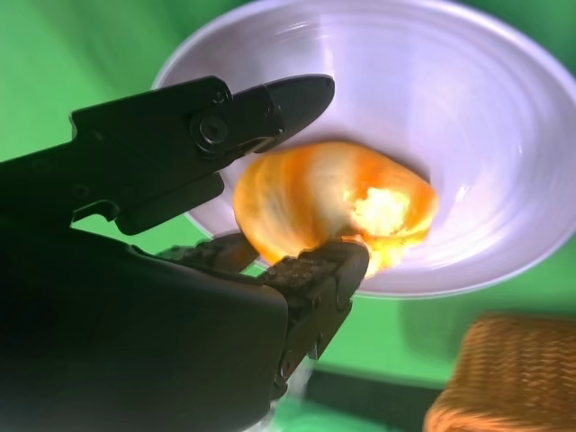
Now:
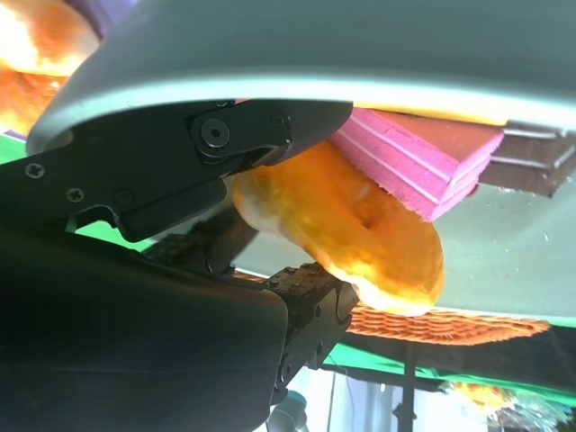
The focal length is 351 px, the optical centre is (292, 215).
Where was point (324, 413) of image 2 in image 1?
out of view
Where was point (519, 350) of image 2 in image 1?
out of view
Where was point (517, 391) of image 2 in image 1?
out of view
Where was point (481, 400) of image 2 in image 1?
out of view
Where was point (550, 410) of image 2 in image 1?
out of view
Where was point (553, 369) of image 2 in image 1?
out of view
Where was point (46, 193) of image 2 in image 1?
on the gripper
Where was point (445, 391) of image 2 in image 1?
out of view
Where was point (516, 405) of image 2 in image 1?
out of view
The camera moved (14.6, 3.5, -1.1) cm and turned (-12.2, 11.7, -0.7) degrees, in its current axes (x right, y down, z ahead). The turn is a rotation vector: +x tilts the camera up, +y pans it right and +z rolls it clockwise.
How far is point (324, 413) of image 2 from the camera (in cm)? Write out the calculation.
Match in image 1: out of view, so can't triangulate
Depth ≈ 171.5 cm
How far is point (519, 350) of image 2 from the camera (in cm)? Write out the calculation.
Match in image 1: out of view, so can't triangulate
Depth ≈ 79.0 cm
